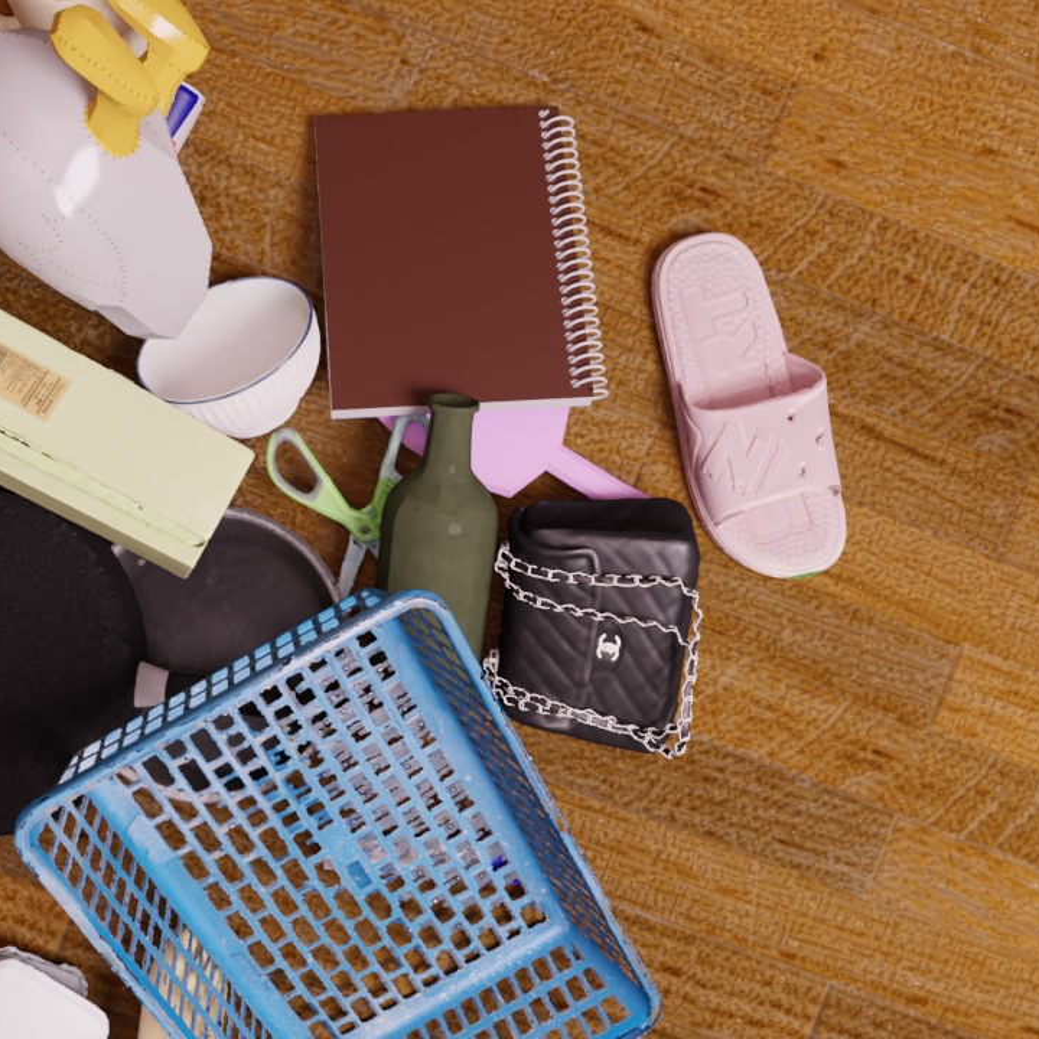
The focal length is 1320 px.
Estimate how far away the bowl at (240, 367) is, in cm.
84.2
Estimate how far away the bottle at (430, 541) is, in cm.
82.1
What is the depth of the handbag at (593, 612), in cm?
82.1
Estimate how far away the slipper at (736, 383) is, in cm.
86.5
